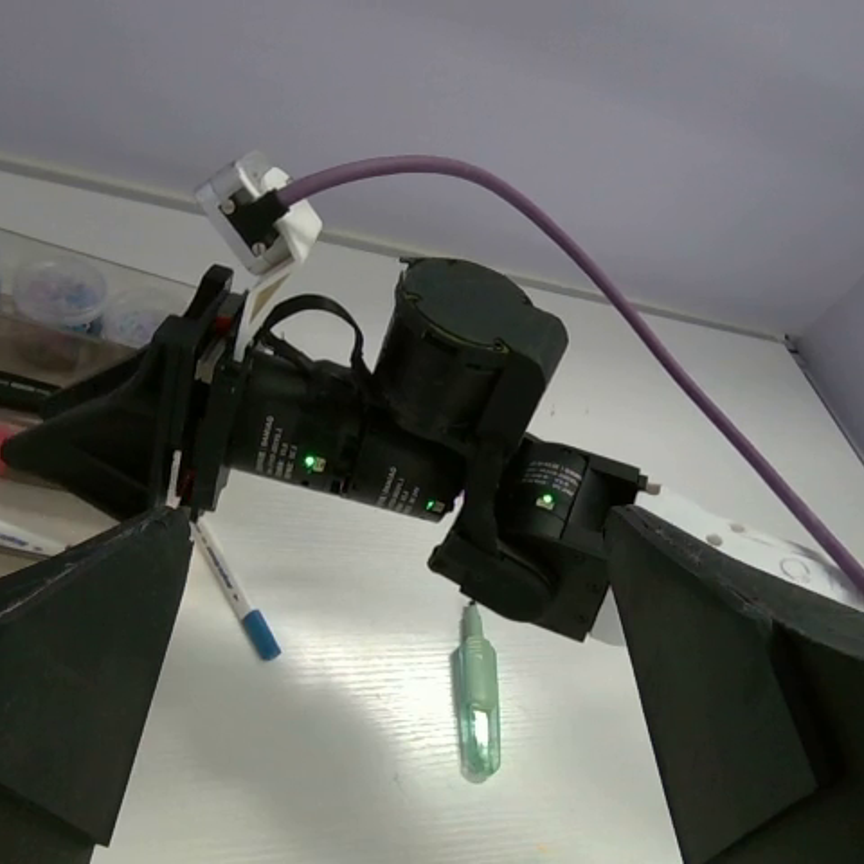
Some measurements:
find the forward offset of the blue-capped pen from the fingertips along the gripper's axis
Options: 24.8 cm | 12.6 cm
12.6 cm
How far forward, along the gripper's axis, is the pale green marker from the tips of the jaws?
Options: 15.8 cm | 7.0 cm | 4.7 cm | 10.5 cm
7.0 cm
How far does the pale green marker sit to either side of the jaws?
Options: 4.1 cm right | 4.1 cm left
4.1 cm right
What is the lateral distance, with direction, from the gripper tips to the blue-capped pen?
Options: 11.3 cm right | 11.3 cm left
11.3 cm left
